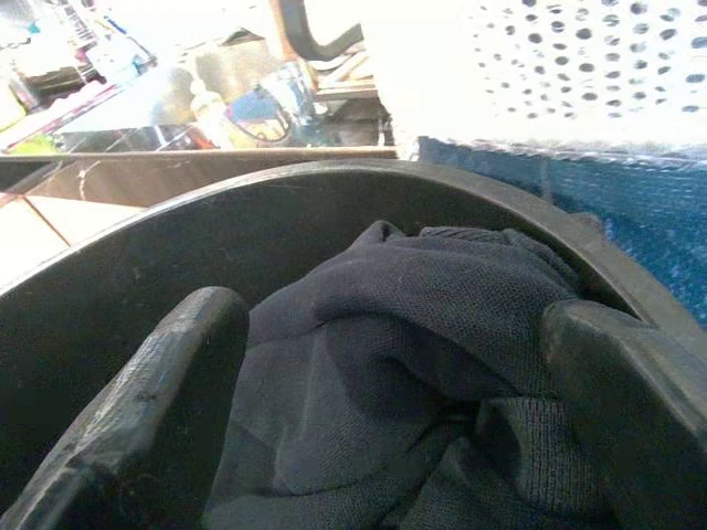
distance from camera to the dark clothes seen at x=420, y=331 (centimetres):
11.7
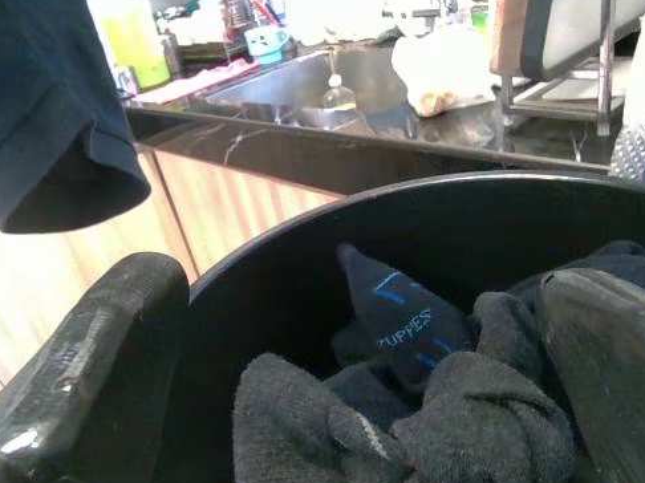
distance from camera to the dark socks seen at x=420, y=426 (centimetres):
17.2
